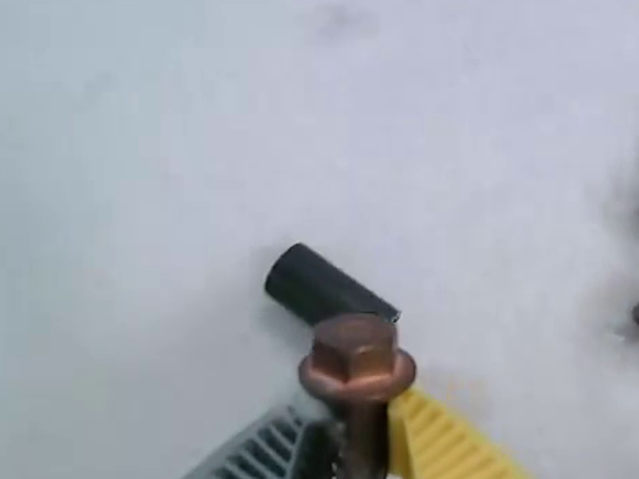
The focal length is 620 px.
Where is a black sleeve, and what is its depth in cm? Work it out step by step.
Pixel: (327, 287)
Opposite edges: (312, 325), (347, 275)
Apparent size = sqrt((347 - 312)**2 + (325 - 275)**2) = 61 px
Real size ~ 1.7 cm
Depth = focal length * real size / apparent size = 620 * 1.7 / 61 = 17.3 cm
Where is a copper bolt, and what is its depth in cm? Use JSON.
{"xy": [357, 360], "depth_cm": 10.8}
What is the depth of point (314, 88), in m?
0.20
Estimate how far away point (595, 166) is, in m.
0.19
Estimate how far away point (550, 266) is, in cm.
18.2
